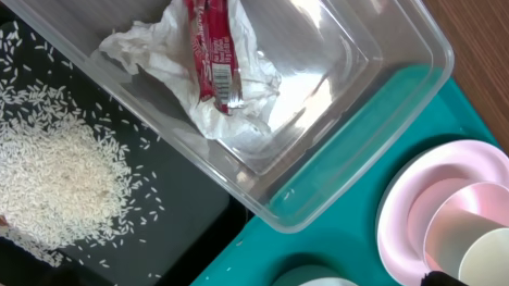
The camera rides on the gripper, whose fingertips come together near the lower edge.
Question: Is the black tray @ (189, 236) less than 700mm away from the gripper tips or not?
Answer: Yes.

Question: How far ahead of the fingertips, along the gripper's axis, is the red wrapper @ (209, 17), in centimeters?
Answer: 21.9

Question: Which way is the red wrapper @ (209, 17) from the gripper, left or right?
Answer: left

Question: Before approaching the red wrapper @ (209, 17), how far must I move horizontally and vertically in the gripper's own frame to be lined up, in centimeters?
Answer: left: 3.3 / up: 5.1

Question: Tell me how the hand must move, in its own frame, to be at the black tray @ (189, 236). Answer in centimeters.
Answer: left: 6.4 / down: 15.6 / forward: 21.7

